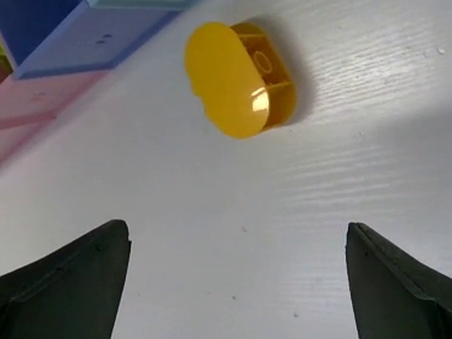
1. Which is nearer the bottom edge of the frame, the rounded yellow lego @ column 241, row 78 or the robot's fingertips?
the robot's fingertips
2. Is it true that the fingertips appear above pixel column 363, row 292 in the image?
yes
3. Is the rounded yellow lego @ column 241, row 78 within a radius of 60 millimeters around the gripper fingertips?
no
